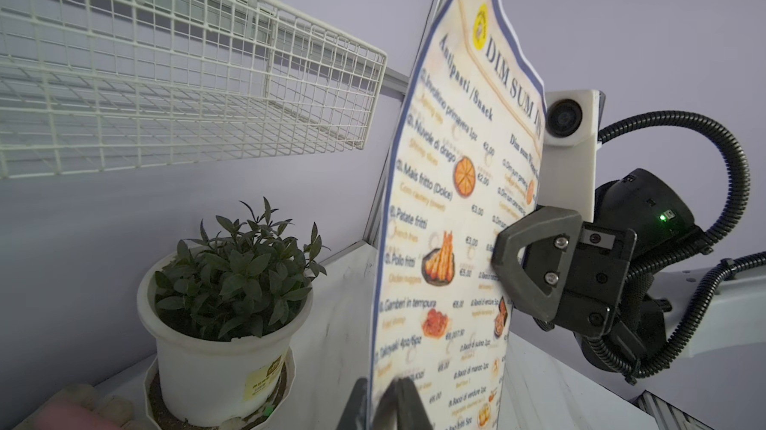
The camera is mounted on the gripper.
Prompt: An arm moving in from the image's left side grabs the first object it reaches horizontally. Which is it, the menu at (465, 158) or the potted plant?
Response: the potted plant

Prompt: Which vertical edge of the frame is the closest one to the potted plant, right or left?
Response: left

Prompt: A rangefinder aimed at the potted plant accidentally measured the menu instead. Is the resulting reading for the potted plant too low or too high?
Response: too low

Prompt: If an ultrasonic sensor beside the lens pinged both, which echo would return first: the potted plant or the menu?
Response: the menu

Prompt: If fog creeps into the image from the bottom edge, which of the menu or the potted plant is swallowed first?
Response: the potted plant

